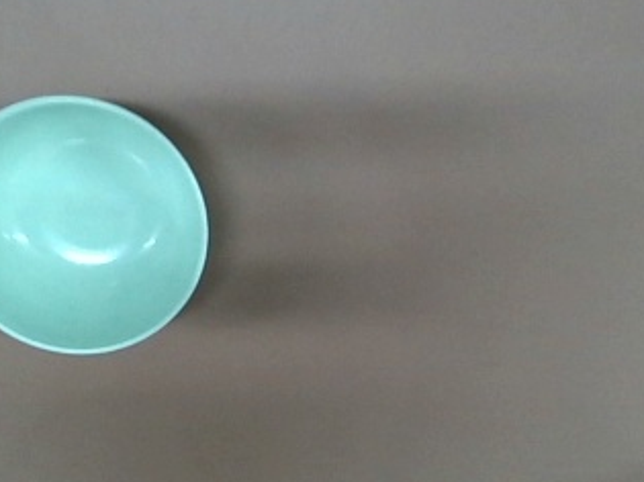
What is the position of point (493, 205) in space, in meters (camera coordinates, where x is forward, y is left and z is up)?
(0.457, -0.096, 0.020)

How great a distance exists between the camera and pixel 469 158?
17.59 inches

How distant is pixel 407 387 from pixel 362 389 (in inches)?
1.07

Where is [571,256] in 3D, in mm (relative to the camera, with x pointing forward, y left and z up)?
(470, -143, -9)

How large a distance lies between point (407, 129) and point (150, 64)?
14.4cm

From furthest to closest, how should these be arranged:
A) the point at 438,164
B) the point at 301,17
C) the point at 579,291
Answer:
the point at 579,291 > the point at 438,164 > the point at 301,17

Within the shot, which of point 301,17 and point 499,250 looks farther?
point 499,250

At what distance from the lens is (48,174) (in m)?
0.416

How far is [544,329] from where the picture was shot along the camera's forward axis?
48.3 cm

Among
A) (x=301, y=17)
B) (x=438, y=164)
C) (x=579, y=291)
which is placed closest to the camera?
(x=301, y=17)

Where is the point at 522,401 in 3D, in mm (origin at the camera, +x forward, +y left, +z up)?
(497, -122, -98)

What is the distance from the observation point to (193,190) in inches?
15.97

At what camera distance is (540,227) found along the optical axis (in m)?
0.463

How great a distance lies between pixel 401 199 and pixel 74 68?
0.634 feet

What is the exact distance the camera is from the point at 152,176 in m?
0.419

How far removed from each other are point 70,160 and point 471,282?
0.779ft

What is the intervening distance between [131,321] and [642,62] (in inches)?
12.15

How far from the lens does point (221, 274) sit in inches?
17.97

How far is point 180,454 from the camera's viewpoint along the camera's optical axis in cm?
48.9

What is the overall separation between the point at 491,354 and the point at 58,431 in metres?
0.269

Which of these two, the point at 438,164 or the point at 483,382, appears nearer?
the point at 438,164

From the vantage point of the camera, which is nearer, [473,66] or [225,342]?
[473,66]

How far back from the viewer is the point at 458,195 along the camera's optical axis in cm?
45.3
